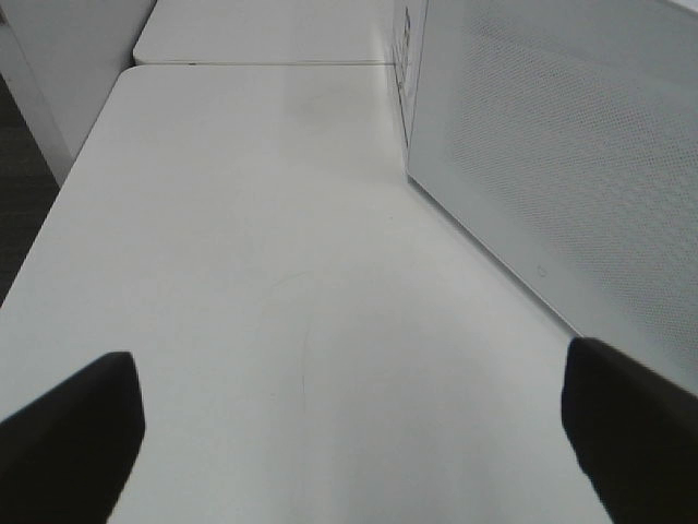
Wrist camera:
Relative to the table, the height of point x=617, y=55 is 8.6 inches.
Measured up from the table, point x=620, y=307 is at 2.5 inches.
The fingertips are 10.3 inches off the table.
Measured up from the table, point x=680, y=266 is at 4.9 inches.
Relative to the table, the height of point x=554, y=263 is 2.1 inches.
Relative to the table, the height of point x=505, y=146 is 4.7 inches.
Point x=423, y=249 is 0.0 inches above the table.
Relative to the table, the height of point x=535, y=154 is 5.1 inches.
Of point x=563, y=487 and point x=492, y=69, point x=563, y=487 is lower.
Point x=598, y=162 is 6.0 inches above the table.
